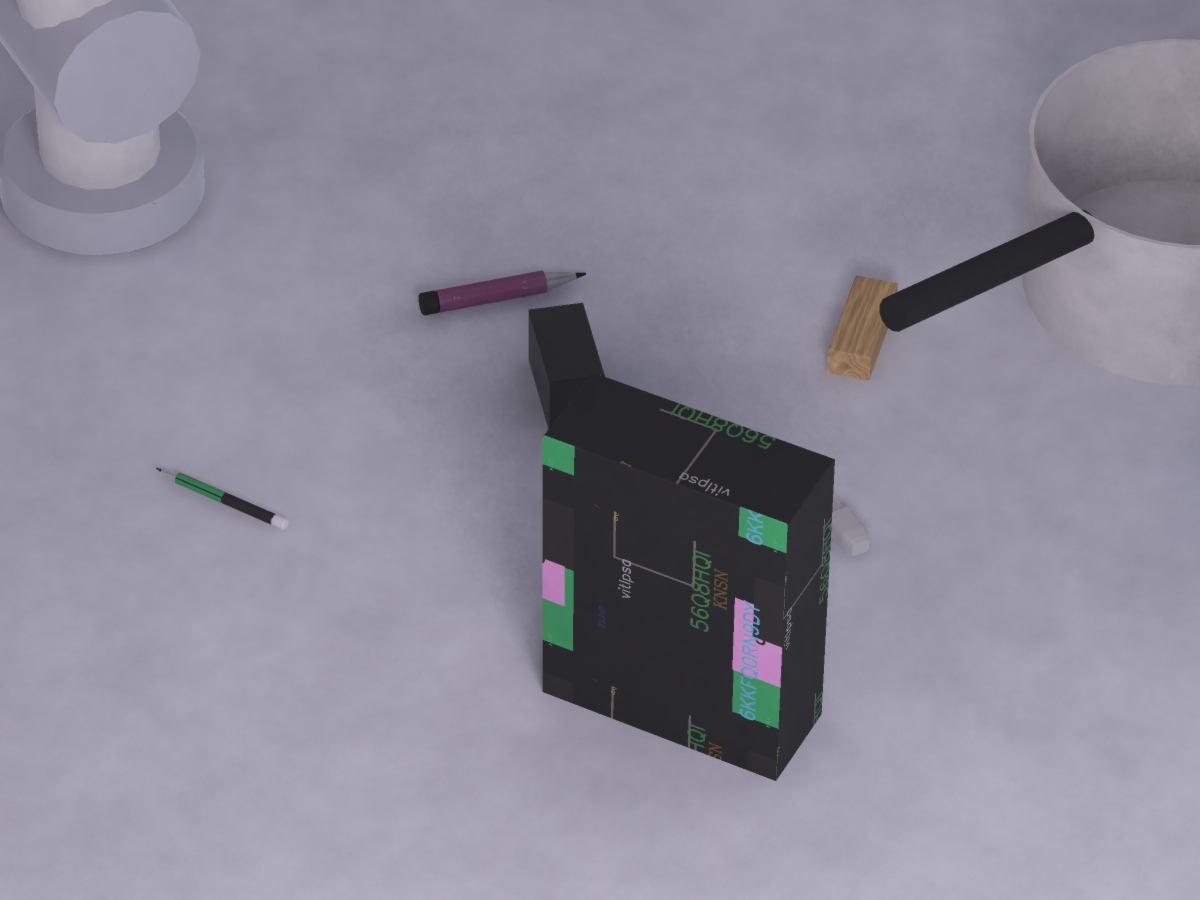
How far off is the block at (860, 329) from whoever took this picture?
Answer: 10.8 ft
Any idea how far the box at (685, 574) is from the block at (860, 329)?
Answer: 1.2 ft
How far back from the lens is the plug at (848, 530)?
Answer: 10.4 ft
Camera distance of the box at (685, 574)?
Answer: 9.8 ft
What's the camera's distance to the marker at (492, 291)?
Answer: 10.9 ft
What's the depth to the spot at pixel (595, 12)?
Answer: 11.7 ft
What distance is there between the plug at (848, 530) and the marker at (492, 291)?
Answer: 1.0 ft
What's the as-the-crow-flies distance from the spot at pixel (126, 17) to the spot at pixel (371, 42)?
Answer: 1.0 ft
